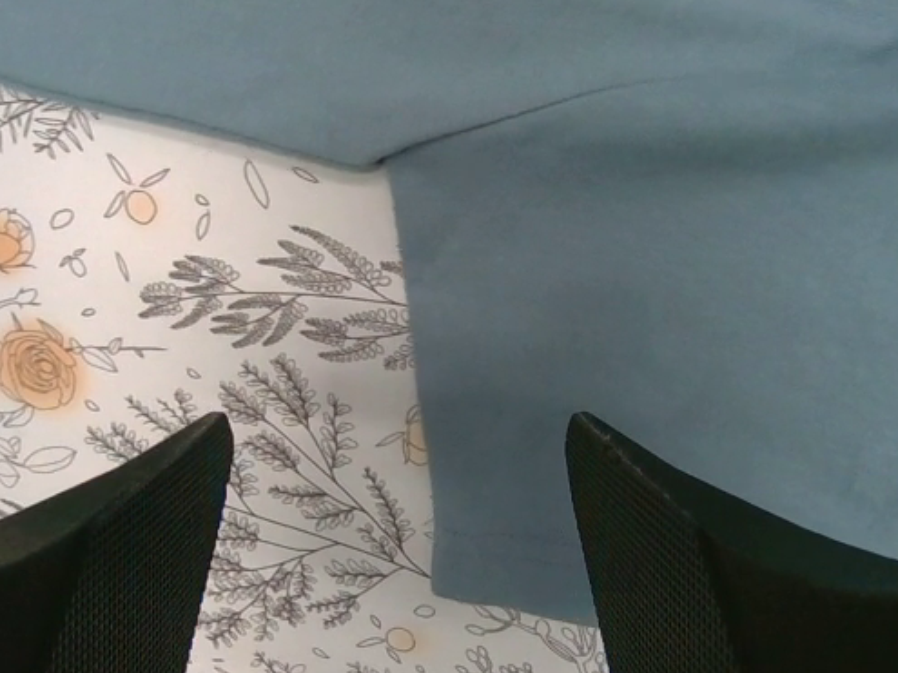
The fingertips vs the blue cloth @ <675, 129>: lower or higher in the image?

lower

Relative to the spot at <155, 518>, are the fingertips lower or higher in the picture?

higher

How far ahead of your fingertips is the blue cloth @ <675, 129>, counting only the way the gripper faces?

5.8 centimeters

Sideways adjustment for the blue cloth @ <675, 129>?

6.2 centimeters to the right

